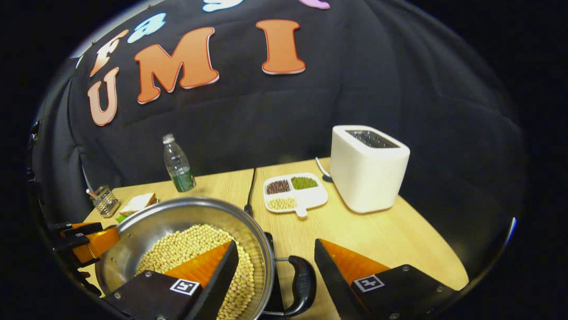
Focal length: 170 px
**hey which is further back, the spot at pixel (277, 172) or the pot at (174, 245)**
the spot at pixel (277, 172)

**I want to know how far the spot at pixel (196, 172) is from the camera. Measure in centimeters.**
63.7 centimeters

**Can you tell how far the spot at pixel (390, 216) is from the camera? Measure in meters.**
0.289 meters

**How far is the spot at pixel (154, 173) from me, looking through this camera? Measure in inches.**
23.5 inches

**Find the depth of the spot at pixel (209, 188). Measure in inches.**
18.5 inches

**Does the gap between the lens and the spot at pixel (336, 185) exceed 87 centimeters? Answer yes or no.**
no

